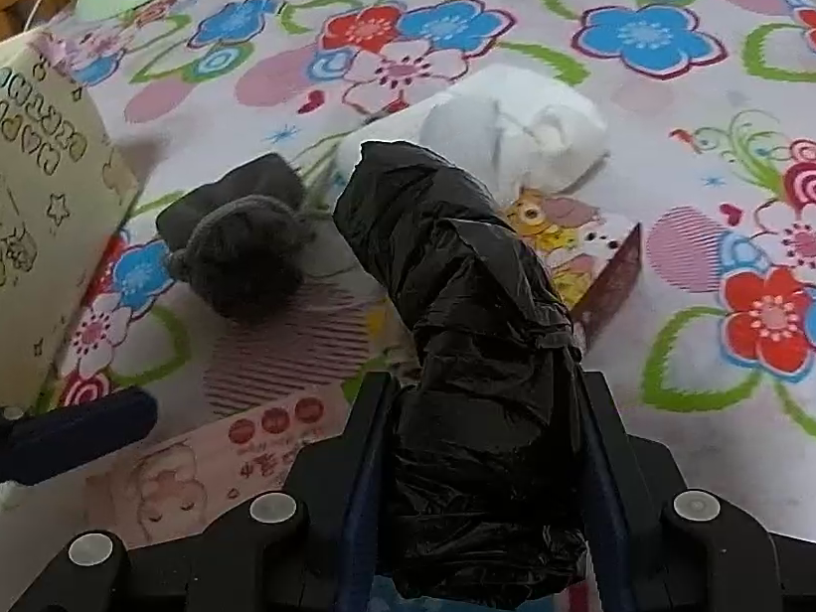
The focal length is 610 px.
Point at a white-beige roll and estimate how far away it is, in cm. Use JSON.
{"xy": [518, 138], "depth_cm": 20.5}
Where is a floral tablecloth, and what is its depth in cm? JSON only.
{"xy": [785, 172], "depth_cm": 22.0}
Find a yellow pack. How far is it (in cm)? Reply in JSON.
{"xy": [567, 252], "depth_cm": 17.4}
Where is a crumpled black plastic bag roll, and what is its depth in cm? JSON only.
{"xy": [476, 340], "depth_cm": 10.4}
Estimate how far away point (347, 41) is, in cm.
34.3
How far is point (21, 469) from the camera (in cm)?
12.2
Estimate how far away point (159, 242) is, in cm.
23.9
